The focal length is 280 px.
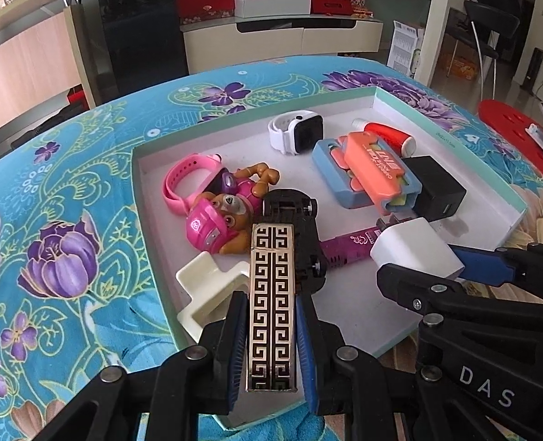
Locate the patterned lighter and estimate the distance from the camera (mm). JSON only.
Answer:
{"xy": [272, 306], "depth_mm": 113}

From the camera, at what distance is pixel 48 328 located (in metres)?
0.143

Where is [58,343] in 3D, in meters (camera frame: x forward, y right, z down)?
(0.137, -0.146, 0.083)

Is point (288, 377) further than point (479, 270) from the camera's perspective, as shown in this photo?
No

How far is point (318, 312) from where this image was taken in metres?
0.160

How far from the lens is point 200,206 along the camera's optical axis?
0.161 meters

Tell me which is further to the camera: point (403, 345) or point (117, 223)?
point (117, 223)

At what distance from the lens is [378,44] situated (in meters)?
1.569

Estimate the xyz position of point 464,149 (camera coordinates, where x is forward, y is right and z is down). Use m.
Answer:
(0.231, 0.197, -0.073)

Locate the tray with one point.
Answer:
(512, 196)

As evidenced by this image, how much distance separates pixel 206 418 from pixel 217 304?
66mm

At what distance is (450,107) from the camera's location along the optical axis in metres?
0.348

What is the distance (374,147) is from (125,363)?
0.742 ft

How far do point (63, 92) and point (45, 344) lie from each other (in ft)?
5.022

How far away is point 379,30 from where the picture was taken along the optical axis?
1.476 m

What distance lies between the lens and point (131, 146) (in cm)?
26.9

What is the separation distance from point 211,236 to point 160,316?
61 mm

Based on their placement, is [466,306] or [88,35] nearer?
[466,306]

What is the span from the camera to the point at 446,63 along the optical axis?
176.8 cm
